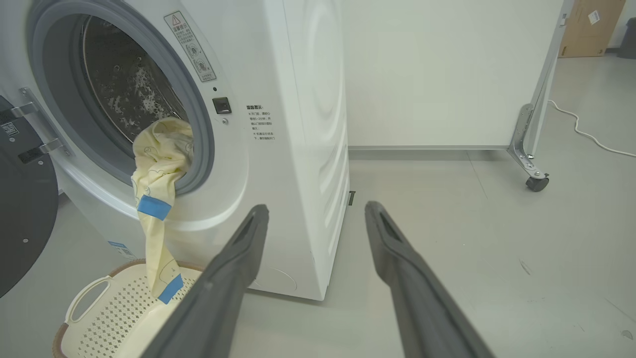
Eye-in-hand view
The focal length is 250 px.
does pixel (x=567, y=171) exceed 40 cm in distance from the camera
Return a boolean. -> True
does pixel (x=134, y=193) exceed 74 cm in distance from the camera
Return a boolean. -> False
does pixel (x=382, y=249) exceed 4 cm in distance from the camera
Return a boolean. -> True
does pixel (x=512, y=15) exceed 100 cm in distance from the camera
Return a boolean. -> False
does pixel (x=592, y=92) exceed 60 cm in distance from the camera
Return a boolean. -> True
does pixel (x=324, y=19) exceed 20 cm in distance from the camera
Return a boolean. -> True
